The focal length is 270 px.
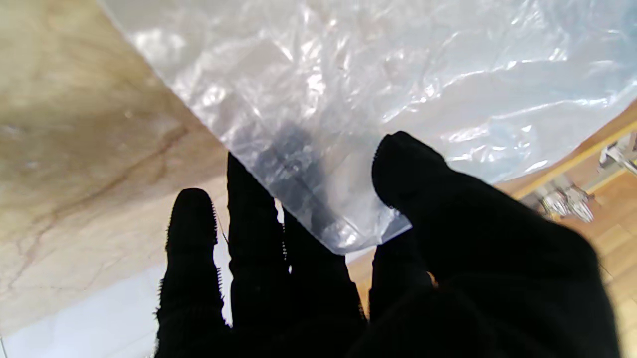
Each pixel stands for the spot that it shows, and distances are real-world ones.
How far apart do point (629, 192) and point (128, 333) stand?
79.2 centimetres

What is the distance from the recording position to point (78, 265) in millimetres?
237

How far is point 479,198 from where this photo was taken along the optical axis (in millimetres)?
63

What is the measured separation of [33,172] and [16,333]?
412 millimetres

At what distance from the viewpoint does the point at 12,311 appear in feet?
0.868

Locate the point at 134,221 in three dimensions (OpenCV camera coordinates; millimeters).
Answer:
(-139, 32, 204)

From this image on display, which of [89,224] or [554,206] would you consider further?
[554,206]

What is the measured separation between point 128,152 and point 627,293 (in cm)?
61.0

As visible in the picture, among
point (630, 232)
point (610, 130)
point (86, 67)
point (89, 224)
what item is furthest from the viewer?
point (610, 130)

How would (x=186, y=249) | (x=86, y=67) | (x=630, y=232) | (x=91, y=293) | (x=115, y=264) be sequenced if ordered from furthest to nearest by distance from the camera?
(x=630, y=232) > (x=91, y=293) > (x=115, y=264) > (x=186, y=249) > (x=86, y=67)

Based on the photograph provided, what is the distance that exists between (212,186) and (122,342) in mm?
318

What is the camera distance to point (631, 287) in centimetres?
37.7

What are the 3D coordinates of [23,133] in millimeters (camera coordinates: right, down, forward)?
(-100, -15, 90)

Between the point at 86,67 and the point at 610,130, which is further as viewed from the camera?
the point at 610,130

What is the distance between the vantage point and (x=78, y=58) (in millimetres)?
77

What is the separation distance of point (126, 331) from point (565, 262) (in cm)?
48.0

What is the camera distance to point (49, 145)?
101mm

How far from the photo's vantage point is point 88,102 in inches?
3.60

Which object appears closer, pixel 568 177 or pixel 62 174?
pixel 62 174

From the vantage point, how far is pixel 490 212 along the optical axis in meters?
0.060

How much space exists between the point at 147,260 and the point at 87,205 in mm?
213

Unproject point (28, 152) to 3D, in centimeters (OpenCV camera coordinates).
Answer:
(-10.8, -0.9, 9.9)

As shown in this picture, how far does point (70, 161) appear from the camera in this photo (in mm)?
114
